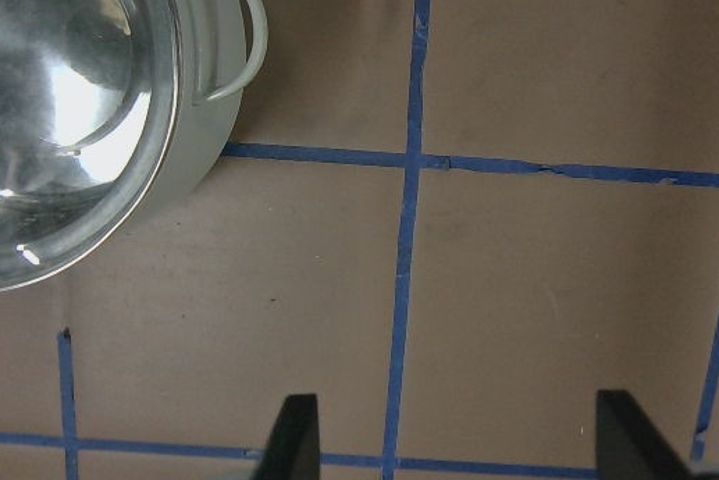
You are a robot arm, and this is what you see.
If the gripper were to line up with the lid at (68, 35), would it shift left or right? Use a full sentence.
To grasp the lid at (68, 35), the jaws have to slide left.
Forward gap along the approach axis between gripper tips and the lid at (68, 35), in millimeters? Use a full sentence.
The along-axis distance from the fingertips to the lid at (68, 35) works out to 217 mm.
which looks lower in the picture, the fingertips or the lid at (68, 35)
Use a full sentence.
In the picture, the fingertips appear lower than the lid at (68, 35).
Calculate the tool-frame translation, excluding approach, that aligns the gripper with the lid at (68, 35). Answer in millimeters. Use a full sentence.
It's 203 mm to the left and 120 mm up in the gripper's frame.
